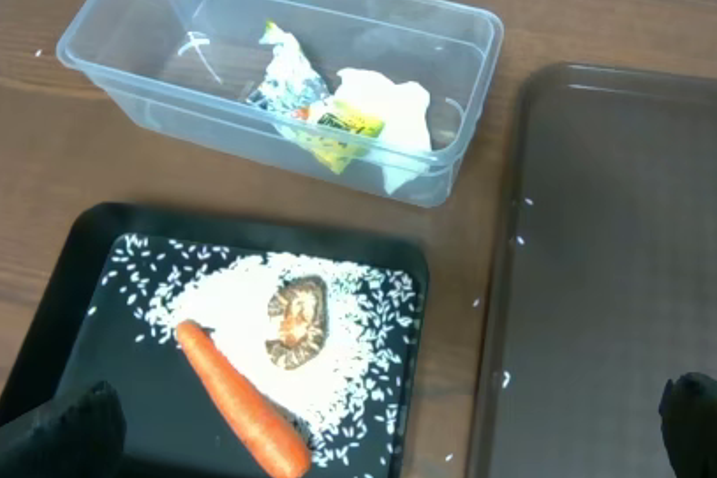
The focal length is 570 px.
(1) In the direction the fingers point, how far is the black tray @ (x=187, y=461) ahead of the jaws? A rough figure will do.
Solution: 197 mm
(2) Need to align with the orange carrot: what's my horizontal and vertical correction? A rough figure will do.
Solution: left by 81 mm and down by 220 mm
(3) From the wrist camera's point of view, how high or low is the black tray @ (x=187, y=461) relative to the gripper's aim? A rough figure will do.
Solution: down by 252 mm
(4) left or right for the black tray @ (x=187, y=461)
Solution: left
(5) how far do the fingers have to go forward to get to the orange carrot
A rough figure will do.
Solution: 193 mm
